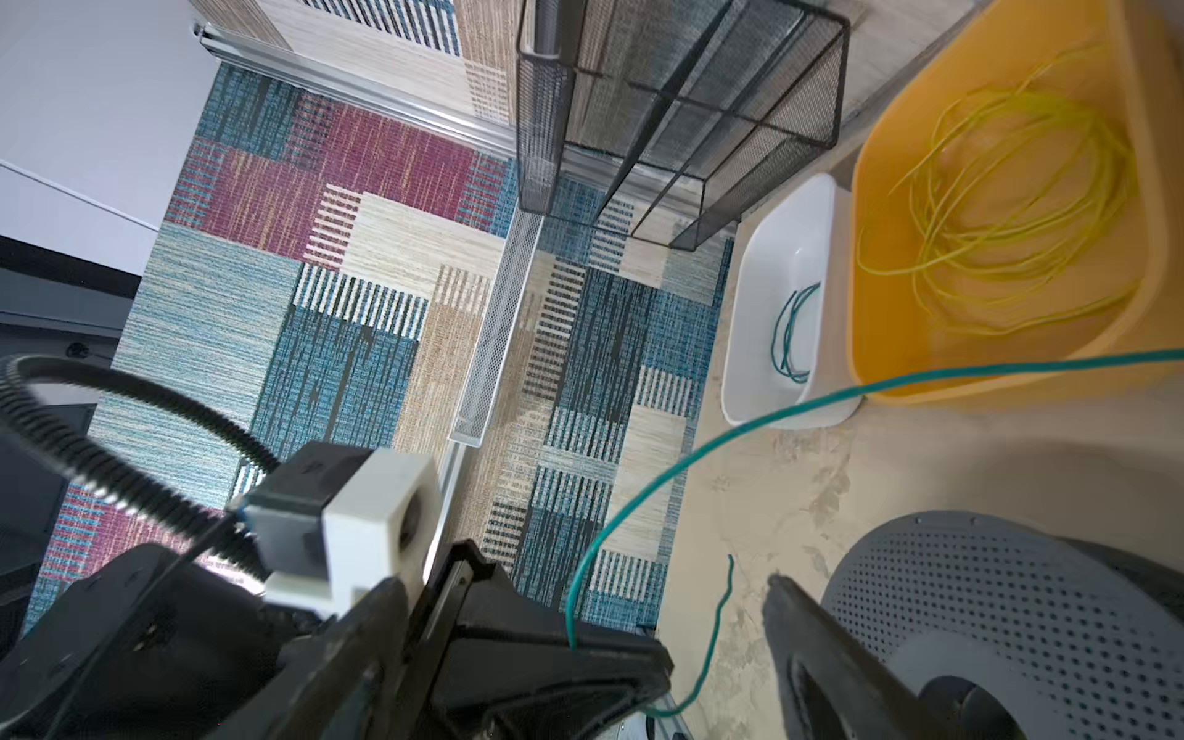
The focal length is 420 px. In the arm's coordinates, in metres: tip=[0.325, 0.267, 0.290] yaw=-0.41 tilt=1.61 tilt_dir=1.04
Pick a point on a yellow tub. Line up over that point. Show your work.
Yellow tub: pixel (1021, 32)
Where the gripper would land: right of the image
Gap right in the image ≈ 0.259 m (measured in the arm's xy plane; from this camera angle, the point appears left of the landing spot)
Gap up in the image ≈ 0.252 m
Image right, in the arm's axes = (cos(yaw), sin(yaw)) = (cos(-0.41), sin(-0.41)) = (0.917, -0.399)
Image up, in the arm's axes = (-sin(yaw), cos(yaw)) = (0.399, 0.917)
Move = gap right × image right + gap up × image up = 0.259 × (0.917, -0.399) + 0.252 × (0.399, 0.917) = (0.338, 0.128) m
Goal = tip + move = (0.325, 0.267) + (0.338, 0.128) = (0.663, 0.395) m
Distance to move = √(0.338² + 0.128²) = 0.361 m
Already lined up (within 0.02 m)? 0.361 ≥ 0.02, so no
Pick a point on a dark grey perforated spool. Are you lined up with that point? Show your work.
Dark grey perforated spool: pixel (968, 597)
Where the gripper would land: right of the image
Gap right in the image ≈ -0.027 m
Gap up in the image ≈ 0.081 m
Image right, in the arm's axes = (cos(yaw), sin(yaw)) = (cos(-0.41), sin(-0.41)) = (0.917, -0.399)
Image up, in the arm's axes = (-sin(yaw), cos(yaw)) = (0.399, 0.917)
Move = gap right × image right + gap up × image up = -0.027 × (0.917, -0.399) + 0.081 × (0.399, 0.917) = (0.008, 0.085) m
Goal = tip + move = (0.325, 0.267) + (0.008, 0.085) = (0.333, 0.352) m
Distance to move = √(0.008² + 0.085²) = 0.085 m
Lined up (within 0.02 m)? 0.085 ≥ 0.02, so no
